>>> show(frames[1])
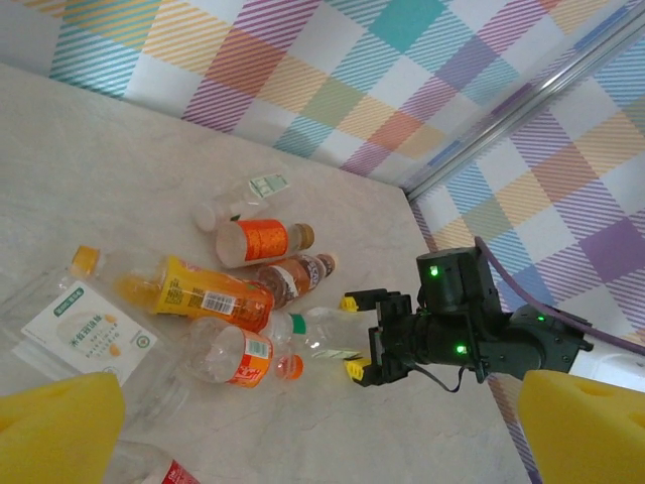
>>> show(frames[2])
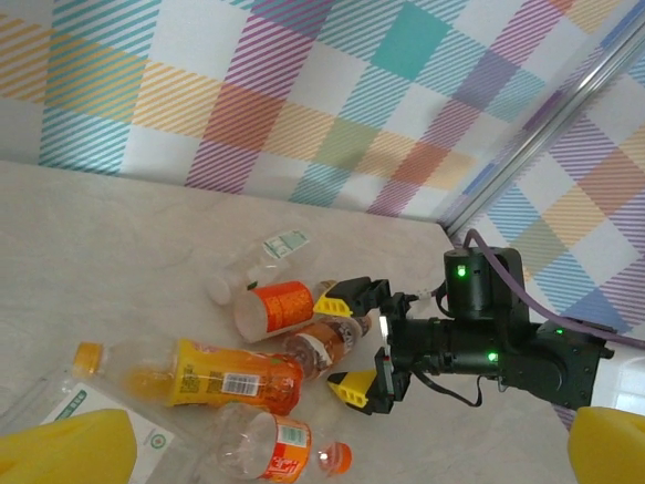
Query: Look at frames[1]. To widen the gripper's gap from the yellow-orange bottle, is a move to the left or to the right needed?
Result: right
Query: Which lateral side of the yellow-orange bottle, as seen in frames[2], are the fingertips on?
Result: right
